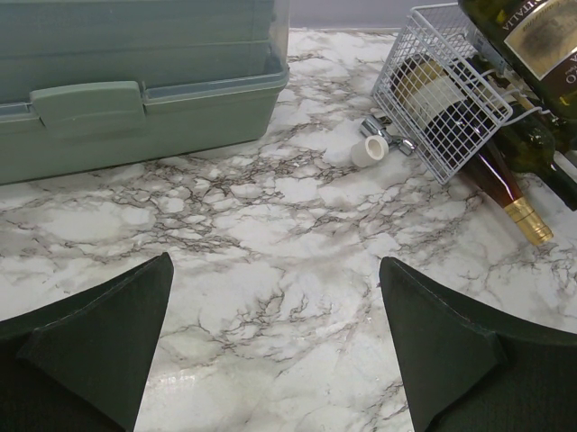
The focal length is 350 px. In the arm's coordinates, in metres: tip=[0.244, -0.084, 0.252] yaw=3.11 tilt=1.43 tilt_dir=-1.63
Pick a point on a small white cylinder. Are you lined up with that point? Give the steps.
Small white cylinder: pixel (371, 148)
Going straight down, the gripper lands at: (242, 365)
Offset right in the picture ≈ 0.153 m
Offset up in the picture ≈ 0.272 m
Picture right, in the arm's axes = (cos(yaw), sin(yaw)) = (cos(3.11), sin(3.11)) = (-1.000, 0.032)
Picture up, in the arm's axes = (-sin(yaw), cos(yaw)) = (-0.032, -1.000)
Move = offset right × picture right + offset up × picture up = 0.153 × (-1.000, 0.032) + 0.272 × (-0.032, -1.000) = (-0.162, -0.267) m
Goal = tip + move = (0.244, -0.084) + (-0.162, -0.267) = (0.082, -0.351) m
Length of the move = √((-0.162)² + (-0.267)²) = 0.312 m
Lined up (within 0.02 m)? 0.312 ≥ 0.02, so no
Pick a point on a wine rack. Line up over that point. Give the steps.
Wine rack: pixel (434, 31)
Going straight down, the gripper lands at: (242, 365)
Offset right in the picture ≈ 0.210 m
Offset up in the picture ≈ 0.381 m
Picture right, in the arm's axes = (cos(yaw), sin(yaw)) = (cos(3.11), sin(3.11)) = (-1.000, 0.032)
Picture up, in the arm's axes = (-sin(yaw), cos(yaw)) = (-0.032, -1.000)
Move = offset right × picture right + offset up × picture up = 0.210 × (-1.000, 0.032) + 0.381 × (-0.032, -1.000) = (-0.222, -0.374) m
Goal = tip + move = (0.244, -0.084) + (-0.222, -0.374) = (0.022, -0.458) m
Length of the move = √((-0.222)² + (-0.374)²) = 0.435 m
Lined up to begin with (within 0.02 m)? 0.435 ≥ 0.02, so no
